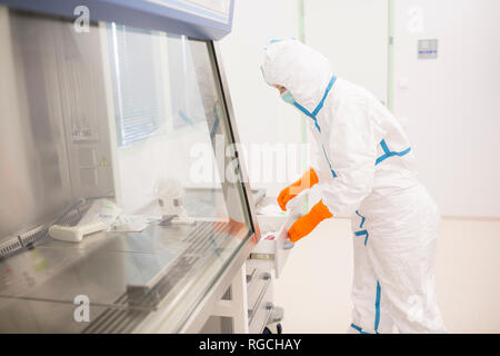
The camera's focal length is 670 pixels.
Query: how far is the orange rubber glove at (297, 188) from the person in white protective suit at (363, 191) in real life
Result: approx 48.0 centimetres
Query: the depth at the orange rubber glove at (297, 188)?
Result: About 309.8 centimetres from the camera.
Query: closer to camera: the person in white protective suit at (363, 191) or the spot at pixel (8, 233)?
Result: The spot at pixel (8, 233) sits closer.
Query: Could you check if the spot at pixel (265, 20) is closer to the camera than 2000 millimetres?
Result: no
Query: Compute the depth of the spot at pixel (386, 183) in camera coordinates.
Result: Approximately 282.8 centimetres.
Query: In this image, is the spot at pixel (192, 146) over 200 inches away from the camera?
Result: no
